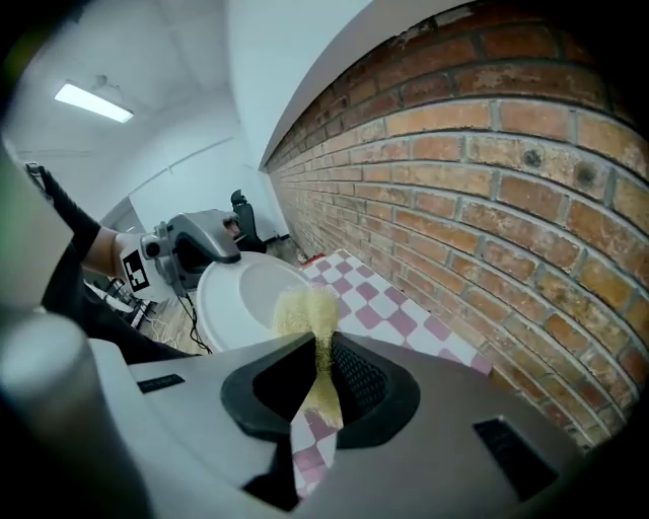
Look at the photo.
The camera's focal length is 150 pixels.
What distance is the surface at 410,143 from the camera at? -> 0.261 metres
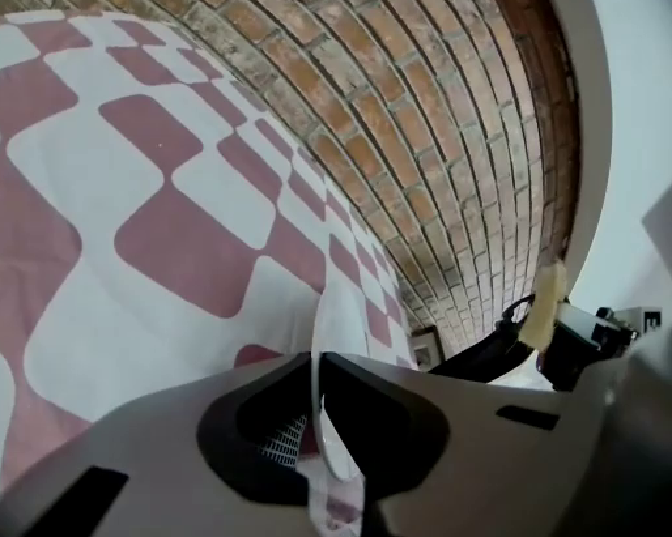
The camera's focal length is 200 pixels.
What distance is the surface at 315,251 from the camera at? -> 0.233 metres
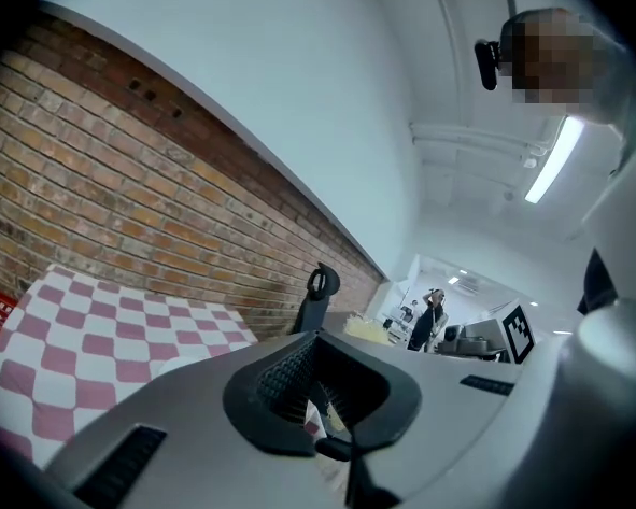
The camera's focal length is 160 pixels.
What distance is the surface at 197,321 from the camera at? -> 0.504 metres
